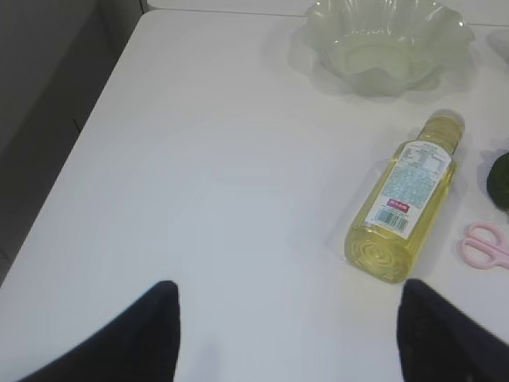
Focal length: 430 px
Prompt: Is it wrong to say that the bottle at [390, 228] sits left of the pink scissors from the camera's point of view?
Response: no

Prompt: After a horizontal flip of the image, would the pink scissors sit on the left side of the bottle at [390, 228]?
Response: yes

